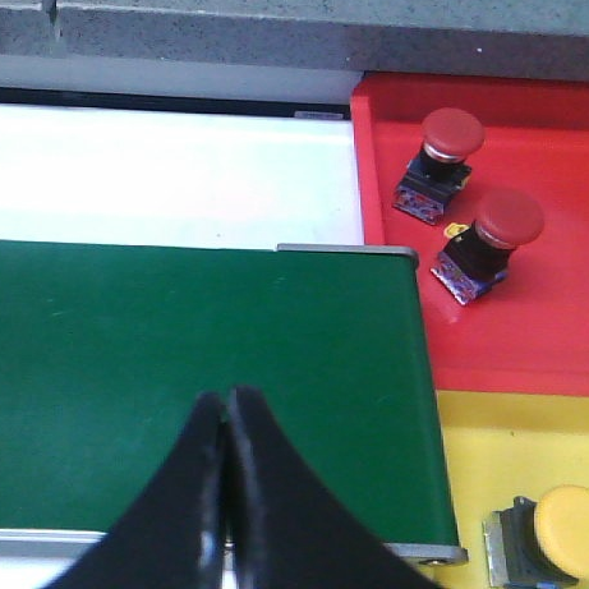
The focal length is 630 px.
To reach the red button at (454, 132), which way would the red tray at (553, 330) need to slide across the image, right or left?
[A] right [B] left
B
If the gripper wants to line up with the smooth yellow plastic button at (579, 530), which way should it move laterally?
[A] right [B] left
A
Would the gripper's fingertips pass the smooth yellow plastic button at (579, 530) on a forward move of 200 mm?
[A] No [B] Yes
B
i need to know: does the smooth yellow plastic button at (579, 530) go farther from the camera or closer to the camera when it's moved to the red button at (454, 132)?
[A] closer [B] farther
B
Would the yellow tray at (511, 445) remain out of reach after the fingertips travel 100 mm straight toward it?
[A] Yes [B] No
A
Toward the smooth yellow plastic button at (579, 530) in the image: is the red tray at (553, 330) moved up or down?
[A] up [B] down
B
The red tray at (553, 330) is where the smooth yellow plastic button at (579, 530) needs to go. Does it have to move closer to the camera or farther from the camera?
[A] closer [B] farther
B
